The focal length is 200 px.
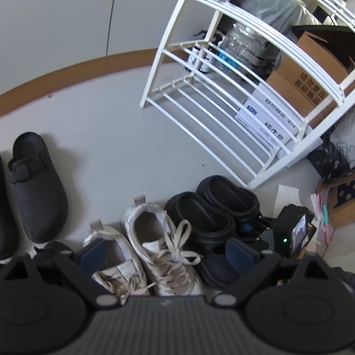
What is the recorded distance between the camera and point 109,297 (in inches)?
2.25

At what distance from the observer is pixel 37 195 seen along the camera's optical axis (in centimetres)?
33.6

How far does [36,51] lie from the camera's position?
0.367 meters

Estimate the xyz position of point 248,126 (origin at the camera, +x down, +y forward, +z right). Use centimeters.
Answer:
(-18.9, 69.7, 25.9)

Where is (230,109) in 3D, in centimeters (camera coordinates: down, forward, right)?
(-26.3, 73.8, 20.7)

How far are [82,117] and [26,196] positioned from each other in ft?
0.983

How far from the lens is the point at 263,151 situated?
664 millimetres

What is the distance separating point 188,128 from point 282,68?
46.3 centimetres

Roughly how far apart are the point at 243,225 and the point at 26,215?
465 millimetres

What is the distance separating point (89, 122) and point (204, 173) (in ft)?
1.188

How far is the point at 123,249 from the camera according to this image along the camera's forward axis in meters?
0.340

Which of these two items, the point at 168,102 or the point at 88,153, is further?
the point at 168,102

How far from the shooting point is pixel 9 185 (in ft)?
1.238

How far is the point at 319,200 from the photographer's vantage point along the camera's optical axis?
672 mm

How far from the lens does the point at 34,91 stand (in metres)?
0.482

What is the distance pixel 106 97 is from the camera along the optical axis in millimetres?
593

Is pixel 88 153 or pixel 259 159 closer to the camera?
pixel 88 153

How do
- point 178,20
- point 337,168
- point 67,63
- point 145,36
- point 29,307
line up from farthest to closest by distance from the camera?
point 337,168 > point 145,36 > point 67,63 > point 178,20 > point 29,307

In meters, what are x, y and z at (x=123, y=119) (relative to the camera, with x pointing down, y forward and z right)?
(-0.175, 0.569, -0.159)

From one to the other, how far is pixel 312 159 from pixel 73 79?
3.298ft

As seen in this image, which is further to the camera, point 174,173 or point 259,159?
point 259,159

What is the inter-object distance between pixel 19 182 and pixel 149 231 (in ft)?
0.969

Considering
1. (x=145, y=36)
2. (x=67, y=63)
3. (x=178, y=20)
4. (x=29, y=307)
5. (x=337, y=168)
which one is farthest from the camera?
(x=337, y=168)
